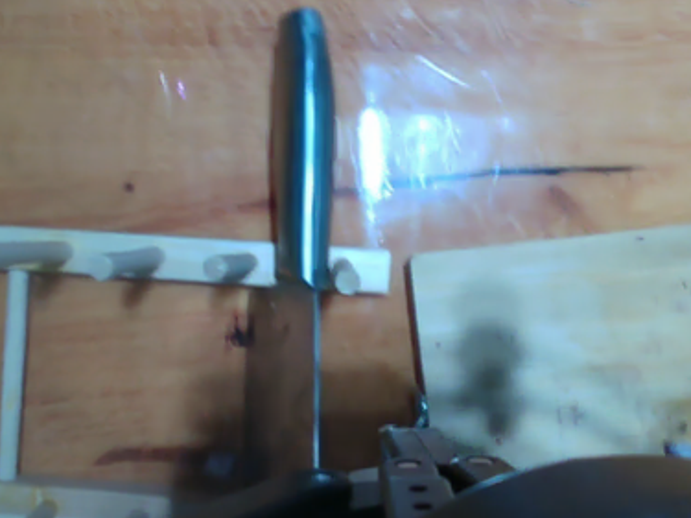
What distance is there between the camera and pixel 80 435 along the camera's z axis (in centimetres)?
39.0

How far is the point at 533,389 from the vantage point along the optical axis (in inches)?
14.79

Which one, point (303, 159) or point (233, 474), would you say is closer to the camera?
point (303, 159)

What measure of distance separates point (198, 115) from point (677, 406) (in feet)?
0.822

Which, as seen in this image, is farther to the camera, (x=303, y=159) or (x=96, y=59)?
(x=96, y=59)

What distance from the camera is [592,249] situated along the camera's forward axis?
1.235 feet

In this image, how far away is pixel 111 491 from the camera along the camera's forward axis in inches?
14.89

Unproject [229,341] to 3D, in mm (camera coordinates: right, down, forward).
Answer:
(-55, 39, 390)

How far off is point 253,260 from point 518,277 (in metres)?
0.118

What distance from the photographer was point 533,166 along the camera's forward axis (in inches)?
15.47

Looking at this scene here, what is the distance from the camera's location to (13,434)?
386 millimetres

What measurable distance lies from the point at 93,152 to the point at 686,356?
28.3 centimetres

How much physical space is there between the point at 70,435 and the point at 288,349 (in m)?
0.126

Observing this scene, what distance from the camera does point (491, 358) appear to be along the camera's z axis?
1.230 feet

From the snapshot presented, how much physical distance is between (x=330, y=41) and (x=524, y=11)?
0.089 m

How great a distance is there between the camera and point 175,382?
0.391 metres

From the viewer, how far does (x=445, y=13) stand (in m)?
0.391

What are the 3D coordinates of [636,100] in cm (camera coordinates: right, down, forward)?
(13.1, -7.2, 39.3)

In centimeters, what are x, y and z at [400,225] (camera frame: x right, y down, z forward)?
(2.6, -1.5, 39.2)

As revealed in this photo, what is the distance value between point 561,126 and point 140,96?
0.196 meters

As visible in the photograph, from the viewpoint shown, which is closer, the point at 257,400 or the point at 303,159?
the point at 303,159
